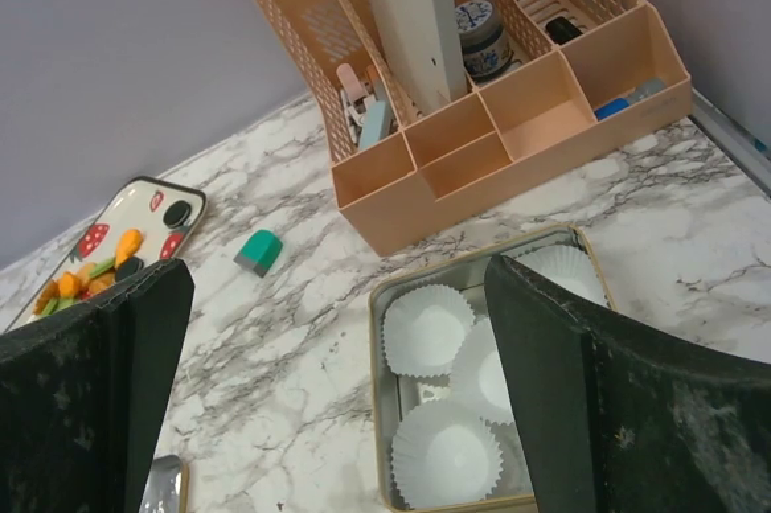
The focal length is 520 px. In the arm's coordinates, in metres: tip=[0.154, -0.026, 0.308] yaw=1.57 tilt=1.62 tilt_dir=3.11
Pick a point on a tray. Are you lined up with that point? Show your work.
Tray: pixel (397, 393)
Going straight down, the gripper lands at: (563, 502)
Error right in the image: about -0.112 m
Error up in the image: about 0.098 m
Image right, in the arm's axes = (cos(yaw), sin(yaw)) = (cos(1.57), sin(1.57)) = (0.001, 1.000)
Image up, in the arm's axes = (-sin(yaw), cos(yaw)) = (-1.000, 0.001)
Move = error right * image right + error up * image up = -0.112 * (0.001, 1.000) + 0.098 * (-1.000, 0.001) = (-0.098, -0.112) m
Goal = tip + move = (0.154, -0.026) + (-0.098, -0.112) = (0.056, -0.138) m
Distance to move = sqrt((-0.098)^2 + (-0.112)^2) = 0.149 m
Lined up (within 0.02 m)? 0.149 >= 0.02, so no
